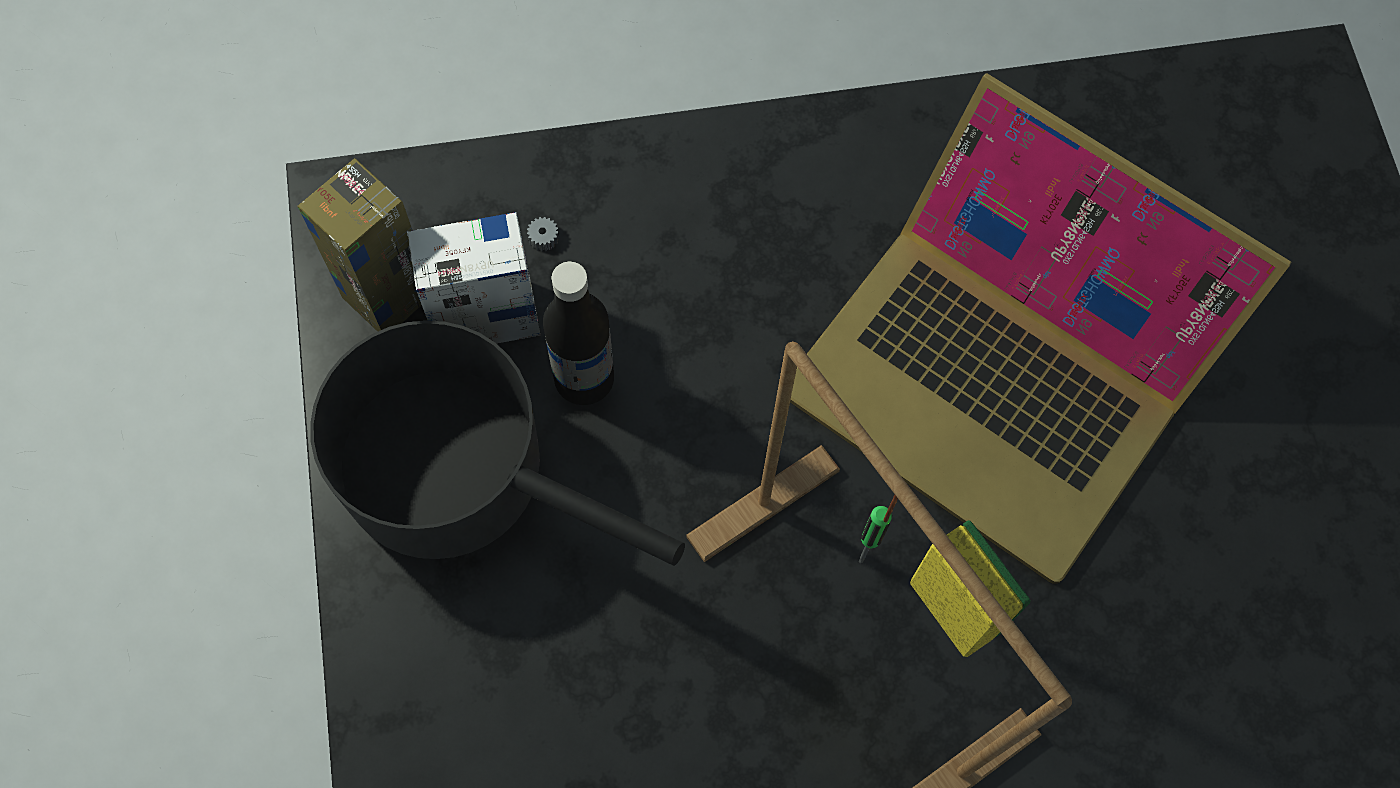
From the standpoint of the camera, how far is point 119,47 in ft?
8.80

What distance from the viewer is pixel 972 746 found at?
4.526 feet

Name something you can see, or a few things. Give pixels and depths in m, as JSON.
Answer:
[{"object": "gear", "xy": [543, 234], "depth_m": 1.553}, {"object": "screwdriver", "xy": [874, 530], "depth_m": 1.156}]

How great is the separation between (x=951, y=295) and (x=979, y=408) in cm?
12.3

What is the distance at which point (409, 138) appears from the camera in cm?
262.5

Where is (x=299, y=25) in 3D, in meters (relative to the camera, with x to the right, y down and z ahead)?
(-0.711, -0.655, 2.703)

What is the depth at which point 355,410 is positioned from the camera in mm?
1479

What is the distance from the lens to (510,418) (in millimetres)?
1494

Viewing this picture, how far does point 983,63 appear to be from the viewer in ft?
8.85

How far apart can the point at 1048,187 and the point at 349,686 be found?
80.5 centimetres

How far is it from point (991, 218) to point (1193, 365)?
0.24 meters

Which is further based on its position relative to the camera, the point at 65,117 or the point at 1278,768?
the point at 65,117

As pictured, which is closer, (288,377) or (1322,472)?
(1322,472)

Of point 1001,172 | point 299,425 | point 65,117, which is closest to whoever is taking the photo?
point 1001,172

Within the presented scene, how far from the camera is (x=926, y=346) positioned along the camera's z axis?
1520 millimetres

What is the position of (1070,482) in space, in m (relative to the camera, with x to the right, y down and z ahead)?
(0.358, 0.085, 1.470)

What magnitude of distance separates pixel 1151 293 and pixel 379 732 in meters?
0.83

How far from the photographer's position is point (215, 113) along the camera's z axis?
2.64 meters
